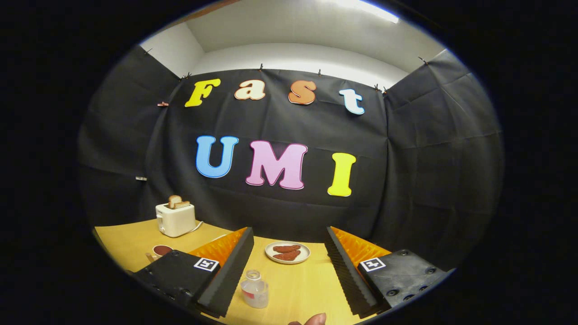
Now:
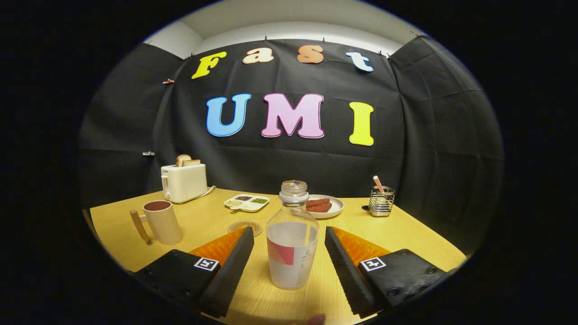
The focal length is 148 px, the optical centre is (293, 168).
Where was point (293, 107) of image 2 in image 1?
[277, 158]
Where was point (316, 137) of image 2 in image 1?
[296, 188]
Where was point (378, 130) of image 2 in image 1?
[357, 180]
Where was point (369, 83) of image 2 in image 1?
[356, 129]
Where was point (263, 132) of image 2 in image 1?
[248, 180]
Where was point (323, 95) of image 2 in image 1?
[307, 146]
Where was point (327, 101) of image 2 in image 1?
[311, 152]
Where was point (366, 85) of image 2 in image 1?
[353, 131]
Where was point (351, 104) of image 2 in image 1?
[334, 154]
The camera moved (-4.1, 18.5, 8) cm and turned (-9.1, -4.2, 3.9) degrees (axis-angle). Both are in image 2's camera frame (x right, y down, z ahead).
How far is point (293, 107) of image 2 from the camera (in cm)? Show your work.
In image 1: (277, 158)
Lens distortion: too large to triangulate
Depth ~ 78.2 cm
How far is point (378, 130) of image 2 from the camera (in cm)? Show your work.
In image 1: (357, 180)
Lens distortion: too large to triangulate
Depth ~ 76.5 cm
